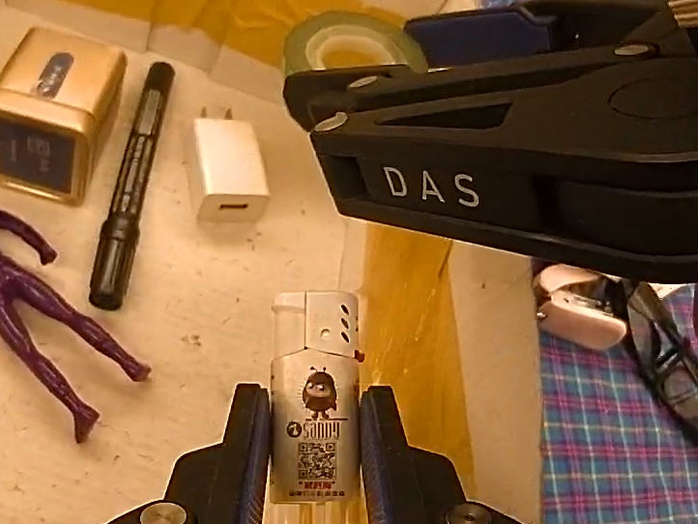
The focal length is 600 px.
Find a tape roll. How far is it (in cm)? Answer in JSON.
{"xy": [353, 49], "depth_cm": 18.9}
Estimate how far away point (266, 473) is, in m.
0.10
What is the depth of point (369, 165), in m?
0.10
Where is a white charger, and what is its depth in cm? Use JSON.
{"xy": [227, 170], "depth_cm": 24.6}
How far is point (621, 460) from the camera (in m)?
0.27
